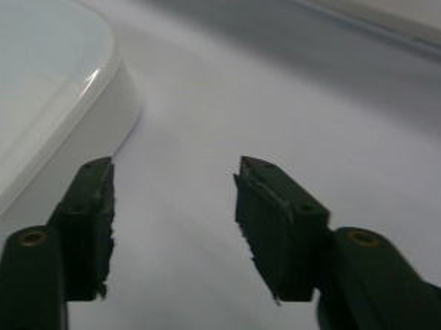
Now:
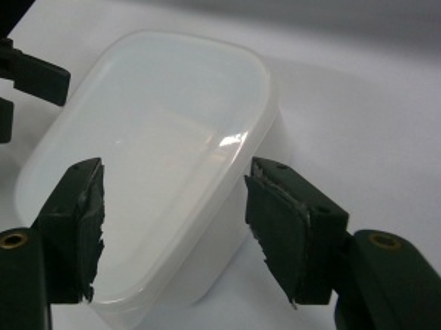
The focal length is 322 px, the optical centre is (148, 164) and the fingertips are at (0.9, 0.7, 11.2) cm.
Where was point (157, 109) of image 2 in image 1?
[20, 56]
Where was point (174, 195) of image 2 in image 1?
[24, 129]
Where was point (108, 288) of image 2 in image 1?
out of view
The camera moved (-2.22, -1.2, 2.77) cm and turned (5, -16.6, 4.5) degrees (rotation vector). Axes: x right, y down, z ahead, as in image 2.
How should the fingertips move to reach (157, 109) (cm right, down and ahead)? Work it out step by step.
In image 1: (20, 56)
Lens distortion: small
Corrected for the turn = (20, 56) rotated by (-5, 16.6, -4.5) degrees = (115, 99)
Parallax in x = 115 − 157 = -42 px
Pixels from centre = 115 − 148 = -33 px
Depth = (focal length × move right − pixels from centre × move ahead) / parallax = (322 × (-2.22) − (-33) × 2.77) / (-42) = (-714.84 − (-91.41)) / (-42) = -623.43 / (-42) = 14.8 cm
Right of the camera = (x − centre x) × depth / focal length = (157 − 148) × 14.8 / 322 = 0.4 cm
Down from the camera = (y − centre y) × depth / focal length = (109 − 164) × 14.8 / 322 = -2.5 cm
From the fingertips = (right, down, depth) − fingertips = (0.4, -2.5, 14.8) − (0.9, 0.7, 11.2) = (-0.5, -3.2, 3.6) cm
If I closed now, would that point be between the fingertips? no
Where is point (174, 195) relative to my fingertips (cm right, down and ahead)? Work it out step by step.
In image 1: (24, 129)
Lens distortion: small
Corrected for the turn = (24, 129) rotated by (-5, 16.6, -4.5) degrees = (122, 164)
Parallax in x = 122 − 174 = -52 px
Pixels from centre = 122 − 148 = -26 px
Depth = (focal length × move right − pixels from centre × move ahead) / parallax = (322 × (-2.22) − (-26) × 2.77) / (-52) = (-714.84 − (-72.02)) / (-52) = -642.82 / (-52) = 12.4 cm
Right of the camera = (x − centre x) × depth / focal length = (174 − 148) × 12.4 / 322 = 1.0 cm
Down from the camera = (y − centre y) × depth / focal length = (195 − 164) × 12.4 / 322 = 1.2 cm
From the fingertips = (right, down, depth) − fingertips = (1.0, 1.2, 12.4) − (0.9, 0.7, 11.2) = (0.1, 0.5, 1.2) cm
If I closed now, would that point be between the fingertips? maybe
